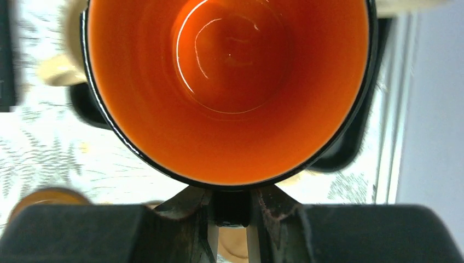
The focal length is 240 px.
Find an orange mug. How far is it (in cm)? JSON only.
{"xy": [229, 79], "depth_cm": 14.6}
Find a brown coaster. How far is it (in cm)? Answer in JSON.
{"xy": [50, 195], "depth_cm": 28.4}
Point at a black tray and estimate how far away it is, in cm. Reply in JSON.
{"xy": [337, 157], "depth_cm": 28.8}
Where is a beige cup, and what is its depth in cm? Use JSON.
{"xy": [60, 70], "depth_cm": 21.0}
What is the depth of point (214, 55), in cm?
14.3
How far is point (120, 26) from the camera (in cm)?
9.1
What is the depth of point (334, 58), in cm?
9.4
